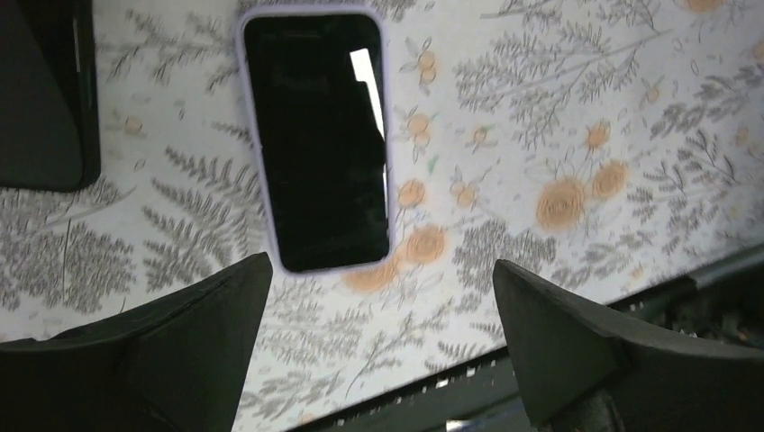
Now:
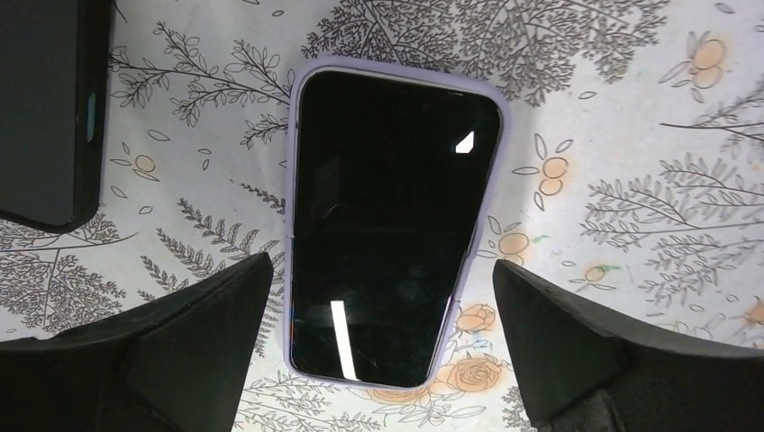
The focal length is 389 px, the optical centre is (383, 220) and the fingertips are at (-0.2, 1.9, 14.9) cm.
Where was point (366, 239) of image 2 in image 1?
[314, 137]
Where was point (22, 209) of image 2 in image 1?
[35, 176]
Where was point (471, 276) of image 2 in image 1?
[396, 157]
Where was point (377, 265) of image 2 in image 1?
[326, 157]
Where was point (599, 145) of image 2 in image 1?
[449, 38]
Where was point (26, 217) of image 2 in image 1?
[40, 184]
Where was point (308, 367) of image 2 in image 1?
[297, 266]
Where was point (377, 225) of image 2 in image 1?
[319, 124]
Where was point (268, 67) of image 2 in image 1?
[214, 28]
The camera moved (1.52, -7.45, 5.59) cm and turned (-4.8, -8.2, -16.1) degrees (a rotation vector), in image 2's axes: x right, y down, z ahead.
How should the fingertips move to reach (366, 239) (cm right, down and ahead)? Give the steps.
Match in image 1: (314, 137)
Lens distortion: small
Corrected for the turn = (314, 137) rotated by (4.8, 8.2, 16.1) degrees = (399, 95)
Shift in y = 95 - 239 = -144 px
Pixels from centre = 95 - 220 = -125 px
Depth = (focal length * move down - pixels from centre * move ahead) / shift = (389 * (-7.45) - (-125) * 5.59) / (-144) = (-2898.05 - (-698.75)) / (-144) = -2199.3 / (-144) = 15.3 cm
Right of the camera = (x - centre x) * depth / focal length = (366 - 383) * 15.3 / 389 = -0.7 cm
Down from the camera = (y - centre y) * depth / focal length = (239 - 220) * 15.3 / 389 = 0.7 cm
From the fingertips = (right, down, depth) - fingertips = (-0.7, 0.7, 15.3) - (-0.2, 1.9, 14.9) = (-0.5, -1.2, 0.4) cm
Between the fingers? maybe
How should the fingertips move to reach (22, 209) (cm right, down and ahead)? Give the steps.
Match in image 1: (35, 176)
Lens distortion: small
Corrected for the turn = (35, 176) rotated by (4.8, 8.2, 16.1) degrees = (145, 69)
Shift in y = 69 - 209 = -140 px
Pixels from centre = 69 - 220 = -151 px
Depth = (focal length * move down - pixels from centre * move ahead) / shift = (389 * (-7.45) - (-151) * 5.59) / (-140) = (-2898.05 - (-844.09)) / (-140) = -2053.96 / (-140) = 14.7 cm
Right of the camera ~ -13.8 cm
Down from the camera ~ -0.4 cm
From the fingertips = (right, down, depth) - fingertips = (-13.8, -0.4, 14.7) - (-0.2, 1.9, 14.9) = (-13.6, -2.3, -0.2) cm
Between the fingers? no
